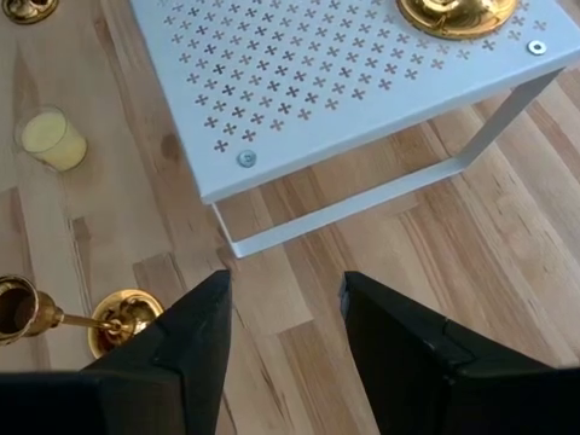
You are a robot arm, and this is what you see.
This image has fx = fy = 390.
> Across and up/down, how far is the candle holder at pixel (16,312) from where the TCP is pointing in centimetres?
left 13.1 / down 5.7
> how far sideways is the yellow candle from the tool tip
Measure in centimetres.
left 19.3
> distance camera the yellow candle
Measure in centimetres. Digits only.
35.3
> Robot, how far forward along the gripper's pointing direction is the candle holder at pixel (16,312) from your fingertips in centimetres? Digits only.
7.1
